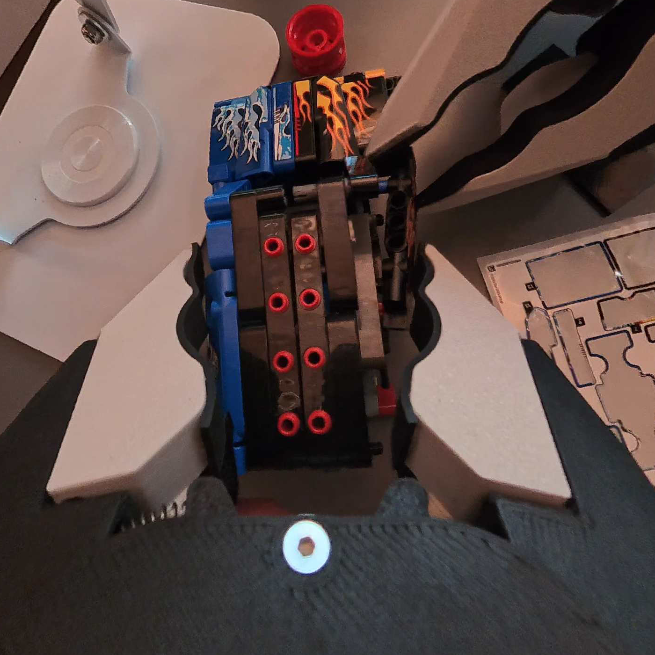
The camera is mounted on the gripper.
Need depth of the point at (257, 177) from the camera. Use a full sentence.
The point at (257, 177) sits 13.1 cm from the camera.
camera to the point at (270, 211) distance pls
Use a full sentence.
From the look of it, the point at (270, 211) is 10.8 cm from the camera.
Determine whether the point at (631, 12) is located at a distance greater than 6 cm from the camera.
yes
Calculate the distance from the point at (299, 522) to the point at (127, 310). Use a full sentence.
A string stretched from the point at (299, 522) to the point at (127, 310) would measure 7.0 cm.
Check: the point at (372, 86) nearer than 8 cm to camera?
no
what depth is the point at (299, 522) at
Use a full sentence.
Seen from the camera, the point at (299, 522) lies at a depth of 5.5 cm.
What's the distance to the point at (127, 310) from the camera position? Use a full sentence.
The depth of the point at (127, 310) is 9.5 cm.
